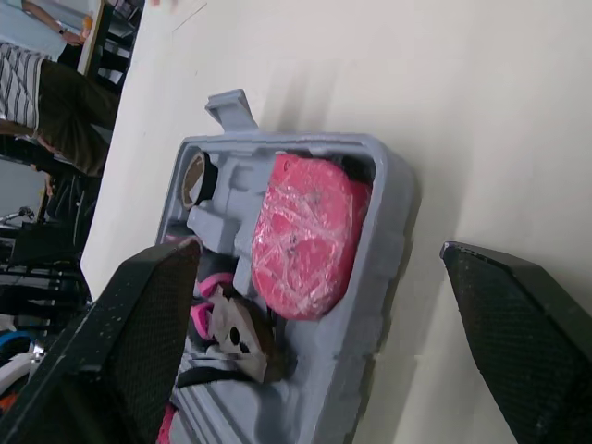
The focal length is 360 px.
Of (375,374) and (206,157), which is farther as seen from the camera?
(206,157)

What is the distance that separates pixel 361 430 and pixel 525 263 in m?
0.08

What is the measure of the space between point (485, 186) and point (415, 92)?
0.04m

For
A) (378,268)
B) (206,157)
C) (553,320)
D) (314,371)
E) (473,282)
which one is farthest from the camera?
(206,157)

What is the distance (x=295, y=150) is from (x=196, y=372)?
0.321ft

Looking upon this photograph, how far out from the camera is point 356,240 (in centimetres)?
10.6

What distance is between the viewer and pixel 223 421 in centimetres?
14.3

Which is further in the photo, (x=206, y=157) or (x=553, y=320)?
(x=206, y=157)

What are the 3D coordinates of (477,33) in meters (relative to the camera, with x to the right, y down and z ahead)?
(0.055, -0.058, 0.109)

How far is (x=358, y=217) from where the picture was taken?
0.351ft

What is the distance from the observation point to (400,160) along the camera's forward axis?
106 millimetres

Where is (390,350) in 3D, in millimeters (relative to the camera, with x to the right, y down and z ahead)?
(30, 40, 114)

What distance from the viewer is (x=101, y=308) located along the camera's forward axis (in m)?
0.06

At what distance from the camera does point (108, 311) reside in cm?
6.2

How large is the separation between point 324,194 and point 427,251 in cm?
3.6

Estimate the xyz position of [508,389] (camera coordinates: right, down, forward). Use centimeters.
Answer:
(4.3, 3.4, 7.3)

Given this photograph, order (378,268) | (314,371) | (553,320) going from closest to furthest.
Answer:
(553,320) < (378,268) < (314,371)

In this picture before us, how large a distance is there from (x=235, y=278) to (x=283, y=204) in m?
0.05

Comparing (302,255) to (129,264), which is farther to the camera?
(302,255)

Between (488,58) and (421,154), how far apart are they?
0.03m

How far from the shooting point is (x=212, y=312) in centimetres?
17.6

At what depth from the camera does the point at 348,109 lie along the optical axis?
150 millimetres

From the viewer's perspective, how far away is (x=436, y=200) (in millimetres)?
110
